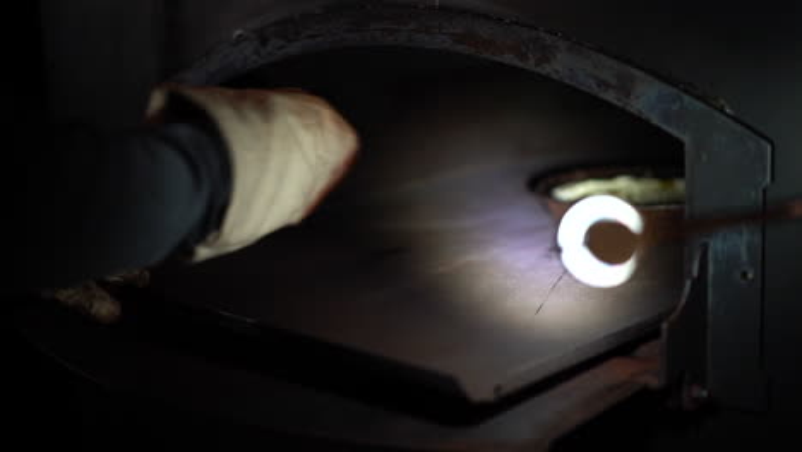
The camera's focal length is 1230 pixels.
How wide is the white glove, so I know how far to open the claw, in cm?
=> Around 13.0 cm, I'd say.
How wide is the glowing light, so I know how far to open the claw, in cm?
=> Around 8.1 cm, I'd say.
From the camera, how far is the white glove, in cm?
=> Estimated at 112.7 cm.
How far is the glowing light at pixel <580, 247> from the white glove at pixel <269, 156>, in cm?
=> Straight line: 32.1 cm.
